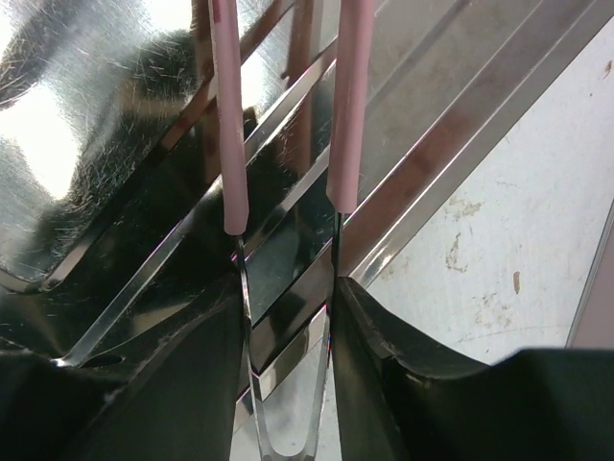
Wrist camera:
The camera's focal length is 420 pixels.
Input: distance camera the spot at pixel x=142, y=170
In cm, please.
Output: ~13 cm
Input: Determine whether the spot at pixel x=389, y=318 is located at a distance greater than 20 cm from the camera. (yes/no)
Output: no
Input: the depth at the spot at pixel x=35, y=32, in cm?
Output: ~11 cm
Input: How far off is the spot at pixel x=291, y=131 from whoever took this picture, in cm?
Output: ~14 cm
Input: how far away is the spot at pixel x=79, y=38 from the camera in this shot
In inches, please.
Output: ~4 in
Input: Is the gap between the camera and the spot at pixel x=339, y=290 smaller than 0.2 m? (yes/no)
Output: yes
